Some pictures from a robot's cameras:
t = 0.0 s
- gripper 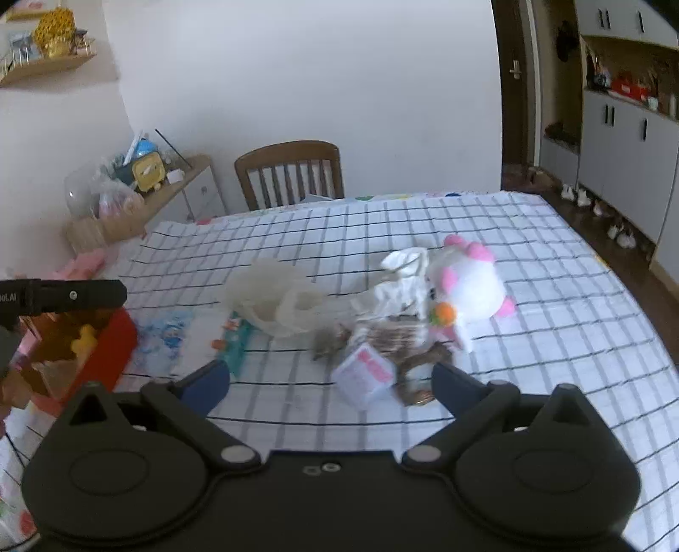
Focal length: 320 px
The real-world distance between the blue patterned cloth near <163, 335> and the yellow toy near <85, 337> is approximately 16 cm.
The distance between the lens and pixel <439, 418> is 26 cm.
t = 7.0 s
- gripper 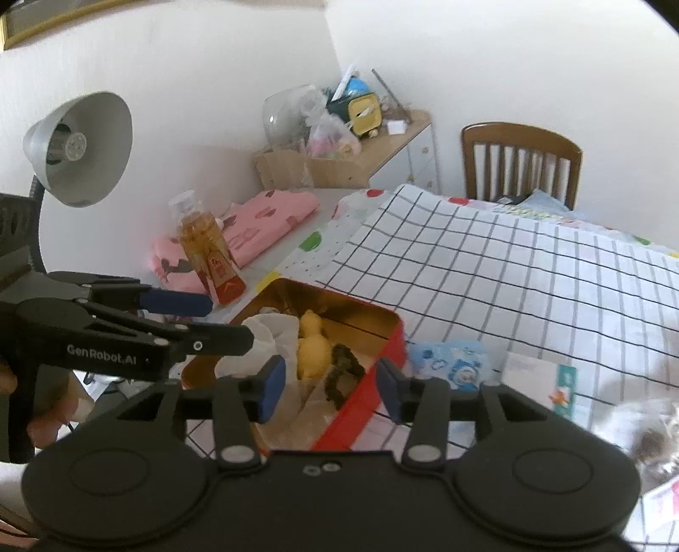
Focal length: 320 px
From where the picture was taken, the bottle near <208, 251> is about 44 cm away.
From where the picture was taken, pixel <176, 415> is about 7 cm away.
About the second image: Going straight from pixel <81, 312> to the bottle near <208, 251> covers 34 cm.
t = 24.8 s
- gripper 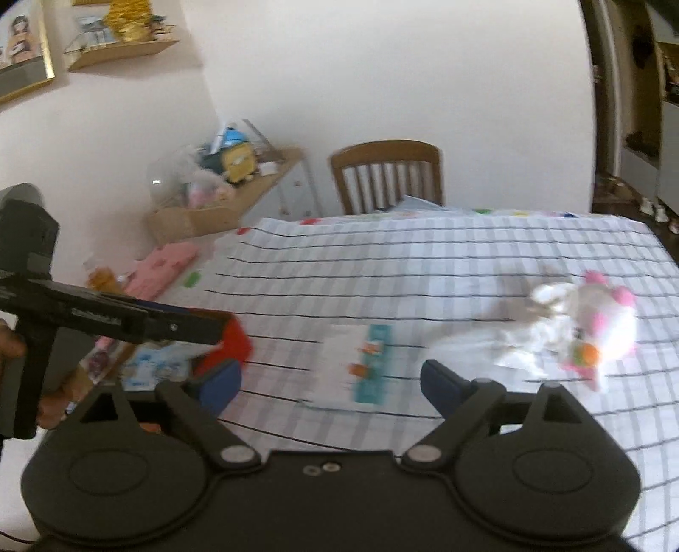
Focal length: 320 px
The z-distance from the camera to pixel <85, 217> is 68 cm.
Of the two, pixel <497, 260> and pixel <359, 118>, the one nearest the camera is pixel <497, 260>.
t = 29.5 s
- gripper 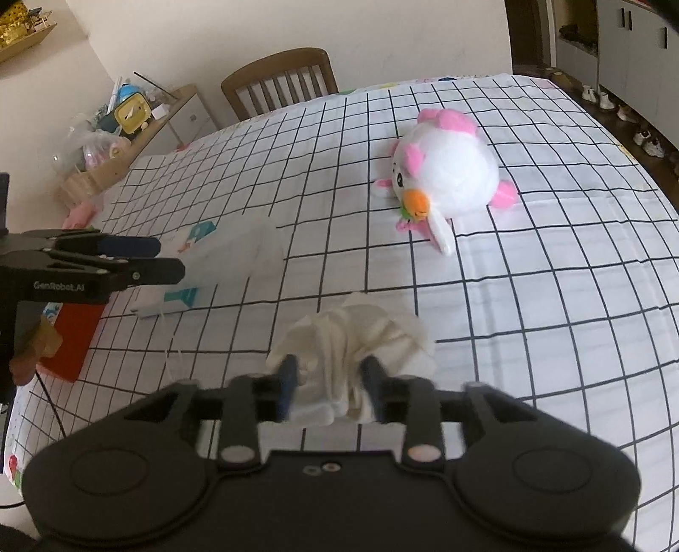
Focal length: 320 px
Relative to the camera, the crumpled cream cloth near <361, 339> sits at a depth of 15 cm.
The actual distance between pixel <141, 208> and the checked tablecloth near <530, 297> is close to 61 cm.
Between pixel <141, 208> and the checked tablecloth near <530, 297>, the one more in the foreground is the checked tablecloth near <530, 297>.
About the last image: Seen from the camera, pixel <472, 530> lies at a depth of 4 cm.
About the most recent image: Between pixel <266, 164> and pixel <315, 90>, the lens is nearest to pixel <266, 164>.
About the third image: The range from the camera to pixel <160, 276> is 67 cm.
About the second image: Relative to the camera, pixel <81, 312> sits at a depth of 12 cm.
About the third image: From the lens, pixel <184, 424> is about 7 cm away.
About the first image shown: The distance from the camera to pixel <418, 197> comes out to 62 cm.
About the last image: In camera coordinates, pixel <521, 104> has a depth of 35 cm.
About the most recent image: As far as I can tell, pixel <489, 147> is 31 cm from the camera.
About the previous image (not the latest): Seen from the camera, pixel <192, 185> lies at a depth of 85 cm.
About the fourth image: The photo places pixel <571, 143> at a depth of 28 cm.
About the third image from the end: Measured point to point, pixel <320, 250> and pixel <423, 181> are 67 cm apart.
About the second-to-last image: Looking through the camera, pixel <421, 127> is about 109 cm away.
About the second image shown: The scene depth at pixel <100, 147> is 29 cm.
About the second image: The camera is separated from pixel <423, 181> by 103 cm.
